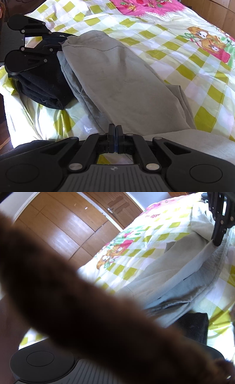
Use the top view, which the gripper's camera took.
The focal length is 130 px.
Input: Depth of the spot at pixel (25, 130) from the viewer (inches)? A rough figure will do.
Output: It's roughly 10 in from the lens.
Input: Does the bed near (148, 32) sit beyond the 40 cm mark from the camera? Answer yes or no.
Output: Yes.
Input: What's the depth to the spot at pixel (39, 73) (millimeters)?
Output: Approximately 227 mm.
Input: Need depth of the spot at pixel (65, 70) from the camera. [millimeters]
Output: It's about 254 mm away.
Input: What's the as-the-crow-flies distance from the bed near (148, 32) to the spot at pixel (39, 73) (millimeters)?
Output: 443 mm or so.
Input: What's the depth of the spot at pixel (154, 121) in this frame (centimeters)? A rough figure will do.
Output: Approximately 19 cm.
